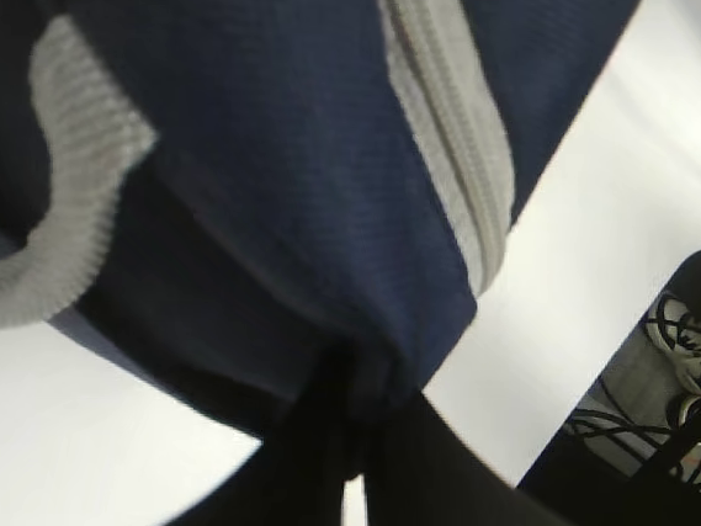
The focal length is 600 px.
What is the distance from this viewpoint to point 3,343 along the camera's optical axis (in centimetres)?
27.3

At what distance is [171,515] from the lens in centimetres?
30.5

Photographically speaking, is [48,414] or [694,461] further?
[694,461]

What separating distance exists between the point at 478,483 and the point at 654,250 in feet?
1.32

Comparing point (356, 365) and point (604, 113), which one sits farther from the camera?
point (604, 113)

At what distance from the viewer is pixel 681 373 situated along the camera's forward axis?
70.08 inches

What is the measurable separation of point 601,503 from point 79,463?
58.2 cm

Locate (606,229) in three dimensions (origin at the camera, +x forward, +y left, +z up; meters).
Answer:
(0.408, -0.172, 0.022)

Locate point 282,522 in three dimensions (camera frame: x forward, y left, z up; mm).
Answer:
(63, 7, -27)

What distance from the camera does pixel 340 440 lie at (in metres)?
0.09

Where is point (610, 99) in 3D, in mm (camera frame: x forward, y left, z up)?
(406, -174, 110)

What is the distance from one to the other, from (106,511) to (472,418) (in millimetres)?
206

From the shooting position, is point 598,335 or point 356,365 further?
point 598,335

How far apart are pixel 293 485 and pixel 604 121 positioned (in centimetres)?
39.5

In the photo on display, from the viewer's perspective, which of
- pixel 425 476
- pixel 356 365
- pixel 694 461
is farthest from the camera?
pixel 694 461

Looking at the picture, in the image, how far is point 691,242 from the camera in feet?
1.43

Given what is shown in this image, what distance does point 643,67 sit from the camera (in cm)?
41.6

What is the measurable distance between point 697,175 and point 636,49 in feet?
0.33

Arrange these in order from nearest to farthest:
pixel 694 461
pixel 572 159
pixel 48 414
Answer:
pixel 48 414 < pixel 572 159 < pixel 694 461

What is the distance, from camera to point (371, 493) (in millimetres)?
102

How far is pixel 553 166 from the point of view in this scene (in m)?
0.39

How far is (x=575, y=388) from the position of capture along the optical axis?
400mm

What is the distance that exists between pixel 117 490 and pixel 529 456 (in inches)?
9.53
